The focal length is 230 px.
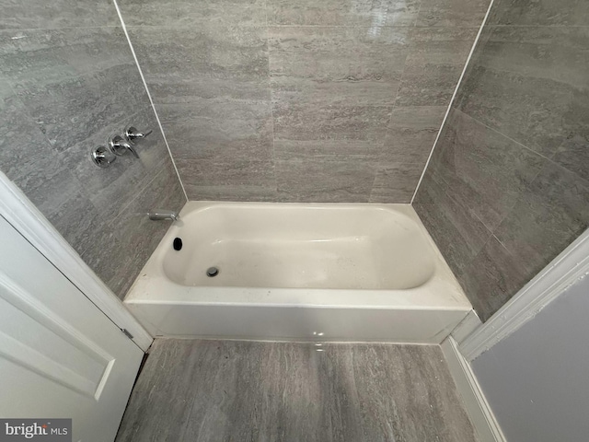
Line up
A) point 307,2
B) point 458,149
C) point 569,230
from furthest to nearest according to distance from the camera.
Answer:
1. point 458,149
2. point 307,2
3. point 569,230

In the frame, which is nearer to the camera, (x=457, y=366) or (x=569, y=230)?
(x=569, y=230)

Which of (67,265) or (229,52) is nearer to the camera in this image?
(67,265)

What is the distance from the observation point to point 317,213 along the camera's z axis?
1388mm

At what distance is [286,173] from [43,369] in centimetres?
112

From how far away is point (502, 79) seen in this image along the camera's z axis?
0.76 m

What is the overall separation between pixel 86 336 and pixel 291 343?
30.2 inches

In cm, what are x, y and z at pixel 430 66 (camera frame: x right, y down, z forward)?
(56, -63, 94)

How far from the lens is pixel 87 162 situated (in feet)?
2.39

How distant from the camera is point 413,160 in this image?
1.20m

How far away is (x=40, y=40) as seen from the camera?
59cm

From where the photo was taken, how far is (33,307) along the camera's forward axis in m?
0.57

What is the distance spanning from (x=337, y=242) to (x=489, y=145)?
870 millimetres

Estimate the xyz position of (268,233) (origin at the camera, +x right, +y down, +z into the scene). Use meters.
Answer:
(-0.17, 0.08, 1.48)

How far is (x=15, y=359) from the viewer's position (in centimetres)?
53

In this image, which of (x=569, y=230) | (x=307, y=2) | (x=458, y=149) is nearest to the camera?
(x=569, y=230)

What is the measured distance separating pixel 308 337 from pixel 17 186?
1080 millimetres

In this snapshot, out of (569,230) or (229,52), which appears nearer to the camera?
(569,230)

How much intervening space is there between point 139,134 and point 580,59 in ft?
4.51

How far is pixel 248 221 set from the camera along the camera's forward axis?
143 centimetres

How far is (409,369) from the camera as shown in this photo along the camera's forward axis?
1.00 meters

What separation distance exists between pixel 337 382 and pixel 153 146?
134 centimetres

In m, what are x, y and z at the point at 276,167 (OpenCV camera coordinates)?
(-0.10, -0.29, 1.25)
